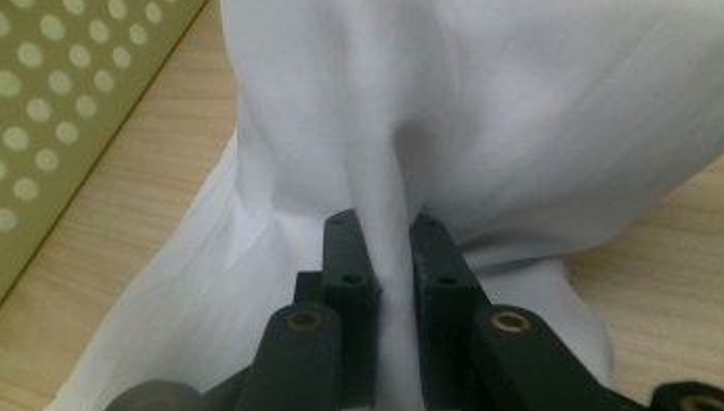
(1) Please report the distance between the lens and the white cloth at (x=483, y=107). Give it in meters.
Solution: 0.093
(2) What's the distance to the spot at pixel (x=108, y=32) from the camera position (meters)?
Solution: 0.203
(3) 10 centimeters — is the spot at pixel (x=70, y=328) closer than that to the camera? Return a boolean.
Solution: false
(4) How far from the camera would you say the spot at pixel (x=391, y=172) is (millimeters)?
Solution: 88
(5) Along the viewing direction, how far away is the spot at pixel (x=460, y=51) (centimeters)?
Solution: 9.2
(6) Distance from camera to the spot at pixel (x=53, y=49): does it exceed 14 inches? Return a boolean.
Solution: false
